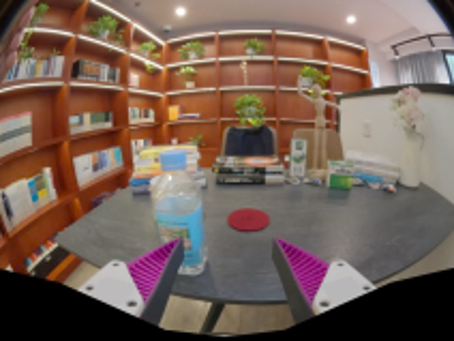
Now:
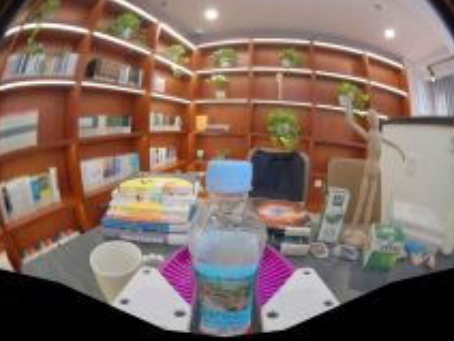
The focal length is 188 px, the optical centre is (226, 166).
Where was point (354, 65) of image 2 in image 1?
[315, 49]
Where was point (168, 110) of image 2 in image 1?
[142, 103]
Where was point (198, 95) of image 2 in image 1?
[168, 87]
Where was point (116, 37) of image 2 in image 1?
[97, 38]
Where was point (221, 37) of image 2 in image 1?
[188, 32]
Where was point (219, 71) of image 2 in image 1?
[187, 64]
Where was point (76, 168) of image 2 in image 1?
[69, 164]
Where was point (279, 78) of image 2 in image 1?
[244, 65]
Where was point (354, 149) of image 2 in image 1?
hidden
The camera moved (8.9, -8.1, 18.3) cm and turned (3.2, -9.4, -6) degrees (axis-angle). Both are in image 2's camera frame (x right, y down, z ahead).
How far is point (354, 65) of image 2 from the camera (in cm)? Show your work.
In image 1: (315, 49)
Lens distortion: too large to triangulate
Estimated depth: about 175.4 cm
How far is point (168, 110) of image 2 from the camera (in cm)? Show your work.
In image 1: (142, 103)
Lens distortion: too large to triangulate
Estimated depth: about 227.5 cm
